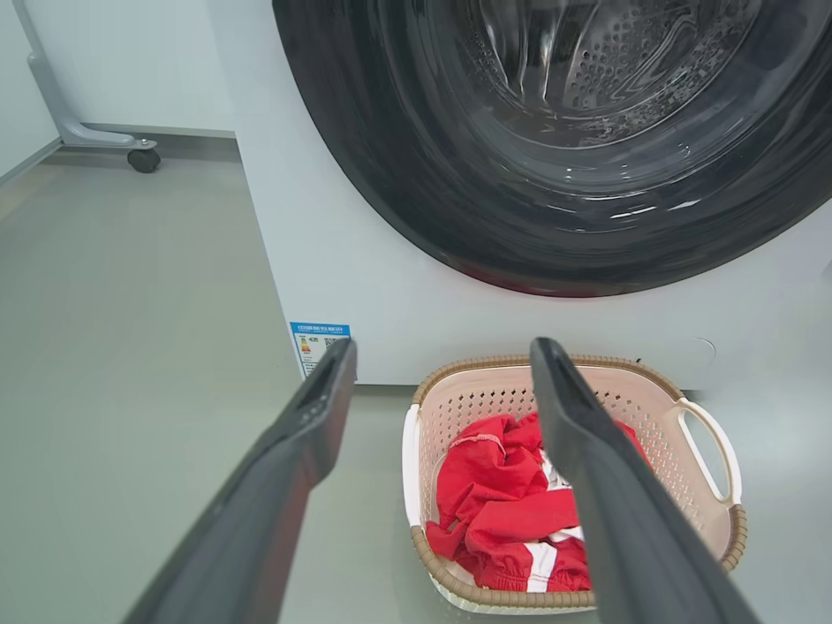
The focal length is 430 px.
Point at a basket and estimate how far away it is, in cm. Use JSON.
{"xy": [472, 390], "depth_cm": 49.4}
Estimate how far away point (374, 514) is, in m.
0.505
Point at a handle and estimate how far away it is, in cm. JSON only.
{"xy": [684, 405], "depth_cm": 45.1}
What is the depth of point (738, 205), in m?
0.390
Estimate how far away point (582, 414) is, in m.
0.084
